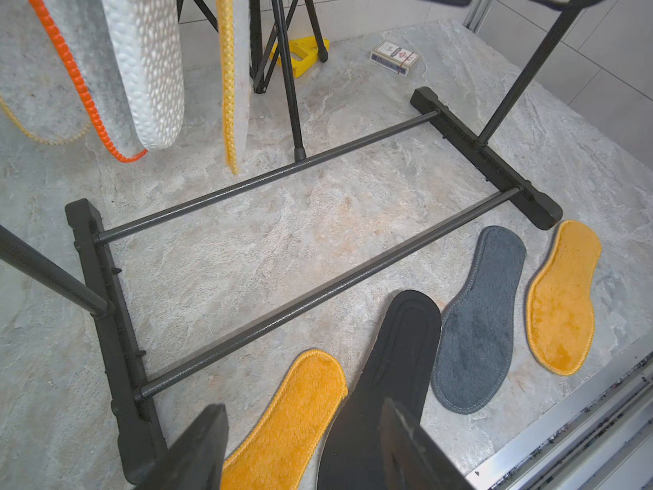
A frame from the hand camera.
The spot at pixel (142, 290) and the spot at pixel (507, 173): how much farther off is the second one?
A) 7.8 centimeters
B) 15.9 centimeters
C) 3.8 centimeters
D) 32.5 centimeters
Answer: B) 15.9 centimeters
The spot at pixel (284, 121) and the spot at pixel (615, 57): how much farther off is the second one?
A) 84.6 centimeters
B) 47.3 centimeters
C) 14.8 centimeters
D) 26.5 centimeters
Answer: C) 14.8 centimeters
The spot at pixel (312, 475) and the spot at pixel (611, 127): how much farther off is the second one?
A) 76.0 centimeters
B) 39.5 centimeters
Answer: B) 39.5 centimeters
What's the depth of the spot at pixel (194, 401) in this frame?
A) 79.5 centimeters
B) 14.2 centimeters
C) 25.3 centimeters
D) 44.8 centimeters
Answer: C) 25.3 centimeters
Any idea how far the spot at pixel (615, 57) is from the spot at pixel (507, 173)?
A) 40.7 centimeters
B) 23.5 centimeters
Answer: A) 40.7 centimeters
